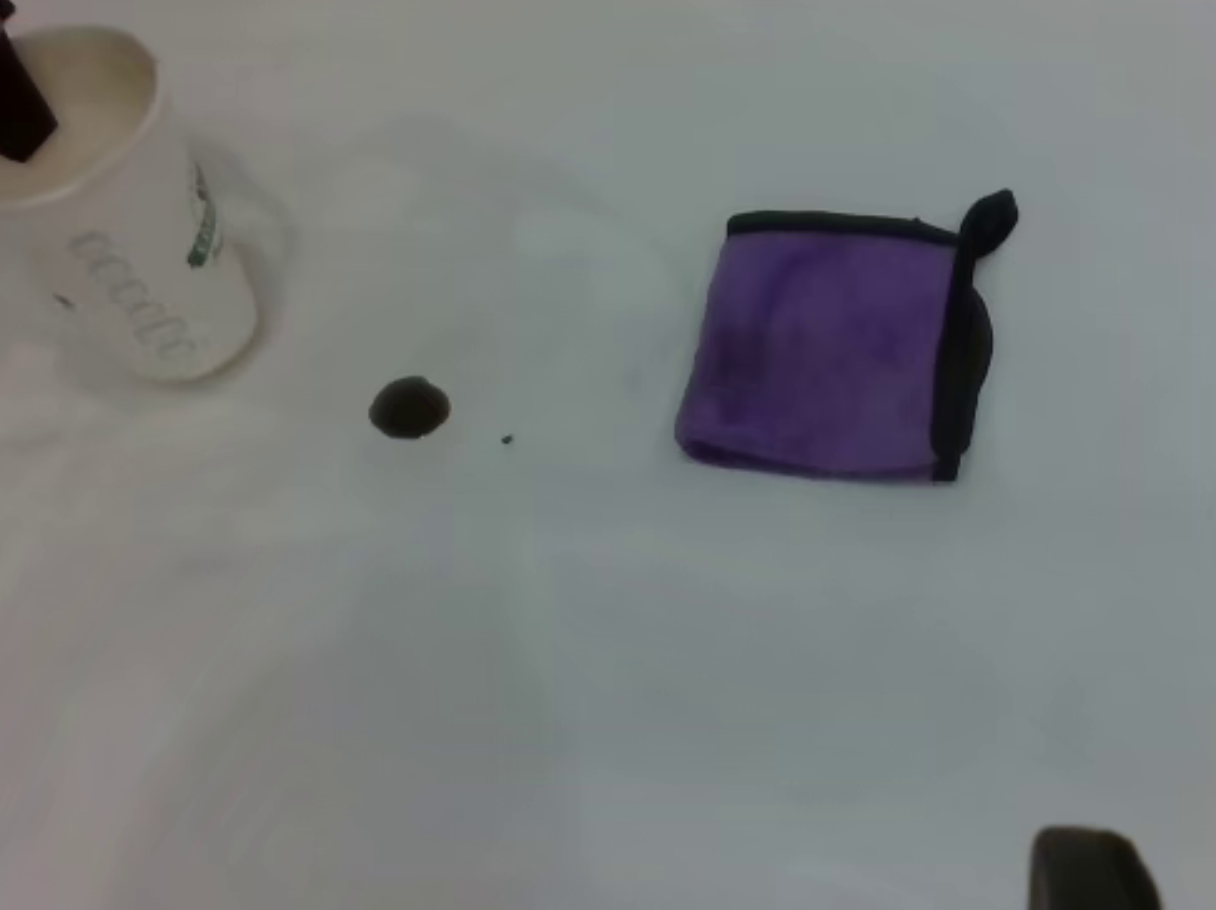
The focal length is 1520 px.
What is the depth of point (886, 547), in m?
0.554
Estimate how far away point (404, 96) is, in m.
0.700
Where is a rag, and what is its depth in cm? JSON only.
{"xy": [826, 347], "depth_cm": 59.5}
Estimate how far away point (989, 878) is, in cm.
48.5
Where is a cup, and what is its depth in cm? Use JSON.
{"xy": [124, 251], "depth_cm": 53.8}
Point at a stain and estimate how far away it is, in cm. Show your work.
Position in the image: (409, 404)
Opposite edges: (384, 433), (434, 384)
Size in pixels = √((434 − 384)² + (433 − 384)²) = 70 px
Real size ≈ 2.8 cm
Depth = focal length × real size ÷ size in pixels = 1520 × 2.8 ÷ 70 = 60.8 cm
